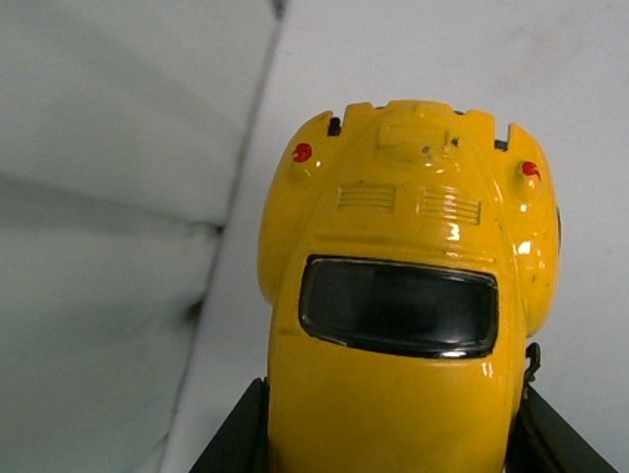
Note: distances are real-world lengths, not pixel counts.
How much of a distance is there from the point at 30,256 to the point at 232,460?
15.5 cm

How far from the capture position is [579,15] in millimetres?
291

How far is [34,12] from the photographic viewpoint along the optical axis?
6.57 inches

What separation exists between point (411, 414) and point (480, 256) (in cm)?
2.3

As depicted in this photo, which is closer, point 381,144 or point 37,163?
point 381,144

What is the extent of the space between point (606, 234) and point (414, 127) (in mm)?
228

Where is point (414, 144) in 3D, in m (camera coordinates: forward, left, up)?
(0.085, -0.014, 0.013)

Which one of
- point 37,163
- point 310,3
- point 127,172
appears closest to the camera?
point 37,163

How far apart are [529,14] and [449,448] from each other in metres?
0.278

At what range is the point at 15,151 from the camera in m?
0.176

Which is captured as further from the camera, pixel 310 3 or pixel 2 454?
pixel 310 3

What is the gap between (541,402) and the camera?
85 millimetres

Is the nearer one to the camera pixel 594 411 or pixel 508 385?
pixel 508 385

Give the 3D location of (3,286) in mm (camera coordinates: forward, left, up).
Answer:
(190, 100, -16)

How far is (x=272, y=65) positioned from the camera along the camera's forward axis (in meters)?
0.340

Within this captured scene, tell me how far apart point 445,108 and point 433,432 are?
47mm

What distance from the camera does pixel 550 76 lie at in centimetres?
29.3

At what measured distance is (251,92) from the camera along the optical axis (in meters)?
0.342

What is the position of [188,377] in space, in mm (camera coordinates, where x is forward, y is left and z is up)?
(336, 72, -81)

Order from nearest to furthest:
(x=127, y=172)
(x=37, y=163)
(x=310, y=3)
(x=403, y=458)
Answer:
(x=403, y=458), (x=37, y=163), (x=127, y=172), (x=310, y=3)

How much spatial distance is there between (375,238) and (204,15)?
0.728ft

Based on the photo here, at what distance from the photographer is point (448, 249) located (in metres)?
0.080

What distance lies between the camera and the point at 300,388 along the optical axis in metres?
0.080
